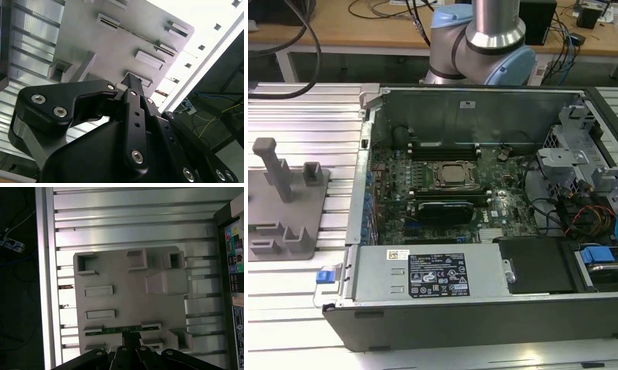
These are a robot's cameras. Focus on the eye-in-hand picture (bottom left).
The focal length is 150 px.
the tall post at pixel x=166, y=282 camera depth:
16.7 cm
viewer distance to the ram at pixel x=111, y=330:
28.8 cm
the point at x=227, y=345 depth estimate:
30.0 cm
camera range to the tray at pixel x=114, y=271:
30.3 cm
